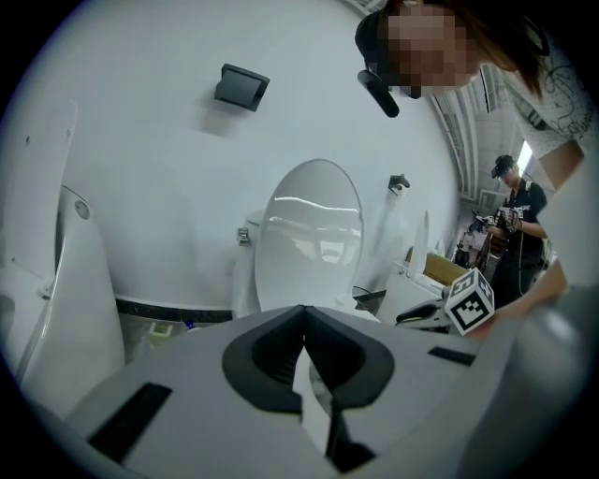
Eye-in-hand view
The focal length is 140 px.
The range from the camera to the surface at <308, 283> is 388 millimeters.
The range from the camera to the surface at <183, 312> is 517 millimeters.
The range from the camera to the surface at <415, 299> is 807 millimeters.
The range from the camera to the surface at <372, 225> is 950 millimeters.
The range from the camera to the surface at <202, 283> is 544 millimeters.
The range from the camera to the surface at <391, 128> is 765 millimeters.
